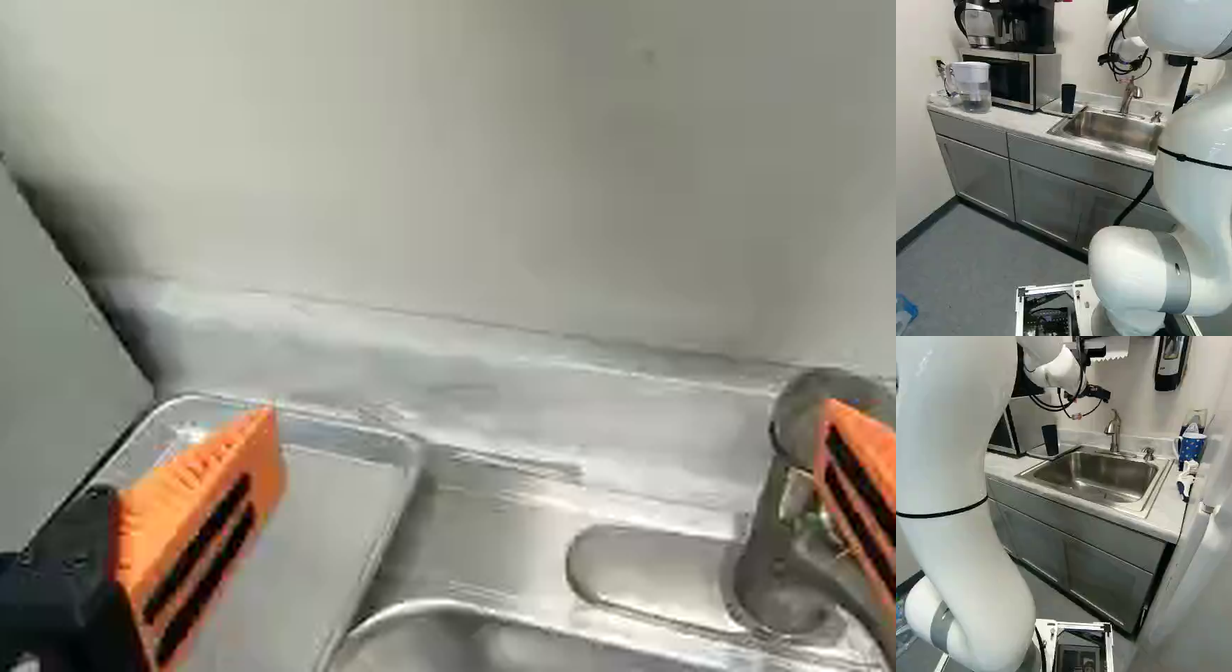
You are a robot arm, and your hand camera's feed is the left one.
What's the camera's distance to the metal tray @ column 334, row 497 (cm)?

52.1 cm or so.

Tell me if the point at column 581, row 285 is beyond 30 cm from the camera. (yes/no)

Yes

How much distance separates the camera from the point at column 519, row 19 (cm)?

32.1 cm from the camera.

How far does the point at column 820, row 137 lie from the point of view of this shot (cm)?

Maybe 30.6 cm.

